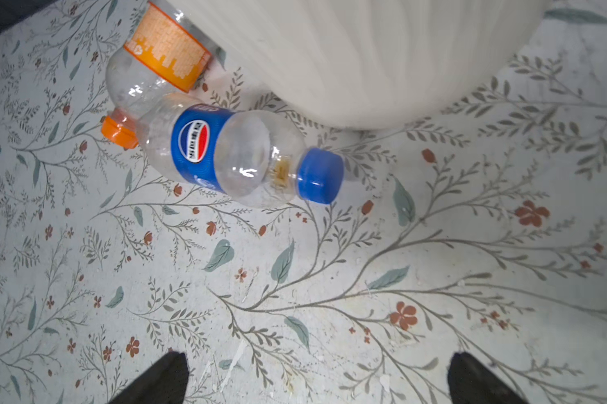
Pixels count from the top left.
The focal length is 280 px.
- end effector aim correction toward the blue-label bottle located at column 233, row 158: Left: 2.0 inches / up: 1.5 inches.
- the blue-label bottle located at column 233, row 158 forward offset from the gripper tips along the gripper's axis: 4.0 inches.
